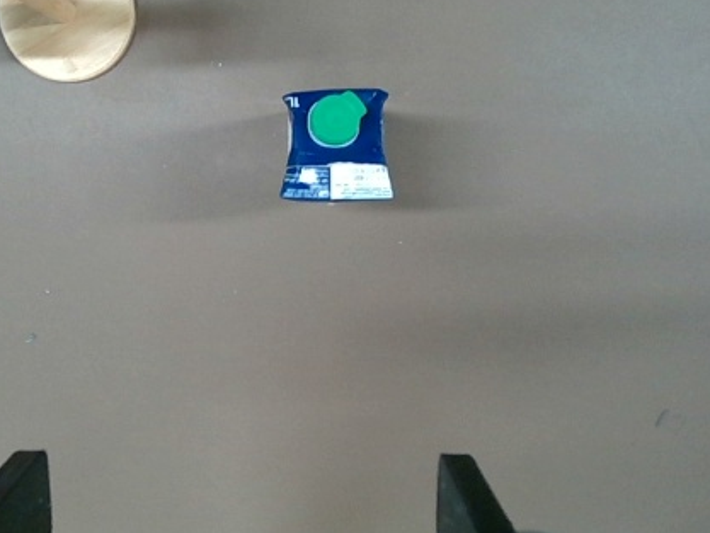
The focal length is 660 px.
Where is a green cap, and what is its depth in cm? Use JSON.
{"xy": [337, 113], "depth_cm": 41.6}
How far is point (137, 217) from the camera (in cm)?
63.2
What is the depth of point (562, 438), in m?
0.65
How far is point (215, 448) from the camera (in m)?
0.66
